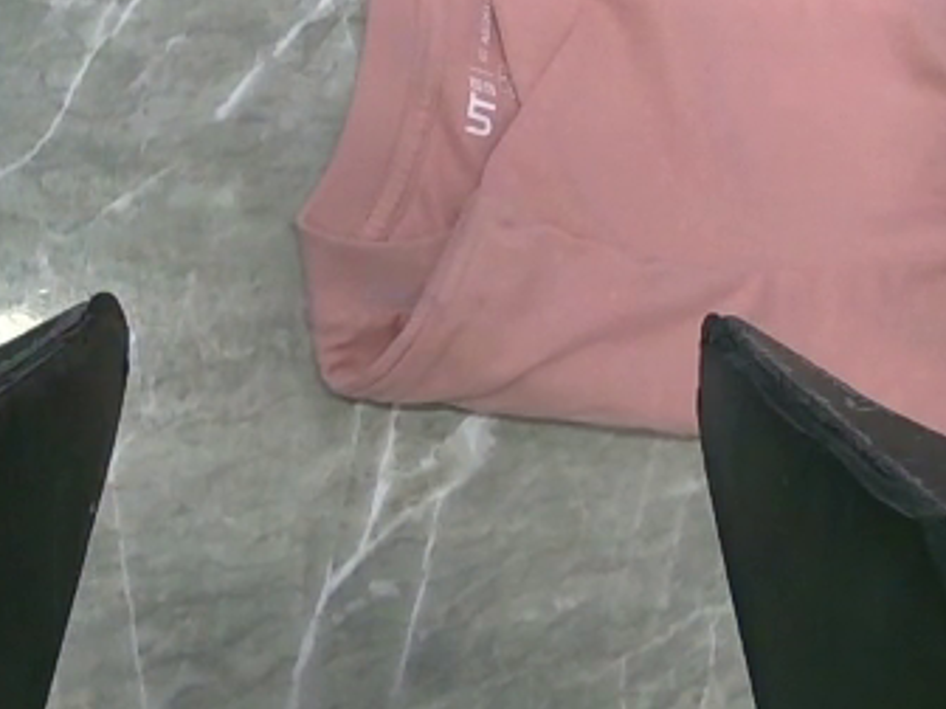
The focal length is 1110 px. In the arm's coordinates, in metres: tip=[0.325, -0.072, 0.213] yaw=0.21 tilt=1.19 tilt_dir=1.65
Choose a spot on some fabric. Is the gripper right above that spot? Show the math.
Fabric: at (702, 57)
Going straight down, the gripper lands at: (227, 439)
Error right in the image: about 0.159 m
Error up in the image: about 0.142 m
Image right, in the arm's axes = (cos(yaw), sin(yaw)) = (cos(0.21), sin(0.21)) = (0.978, 0.208)
Image up, in the arm's axes = (-sin(yaw), cos(yaw)) = (-0.208, 0.978)
Move = error right * image right + error up * image up = 0.159 * (0.978, 0.208) + 0.142 * (-0.208, 0.978) = (0.126, 0.172) m
Goal = tip + move = (0.325, -0.072) + (0.126, 0.172) = (0.451, 0.100) m
Length of the move = sqrt(0.126^2 + 0.172^2) = 0.213 m
Lined up (within 0.02 m)? 0.213 >= 0.02, so no
